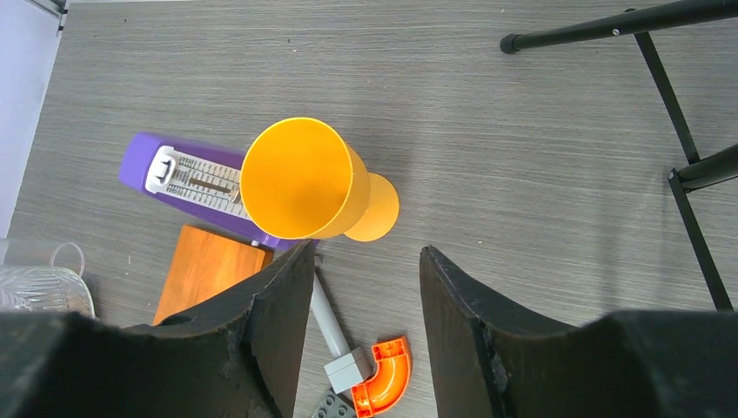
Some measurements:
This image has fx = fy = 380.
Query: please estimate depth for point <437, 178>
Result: 15.5 inches
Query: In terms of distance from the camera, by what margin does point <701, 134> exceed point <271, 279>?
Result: 9.0 inches
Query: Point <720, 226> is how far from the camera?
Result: 12.6 inches
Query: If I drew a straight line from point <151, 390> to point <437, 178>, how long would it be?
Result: 14.3 inches
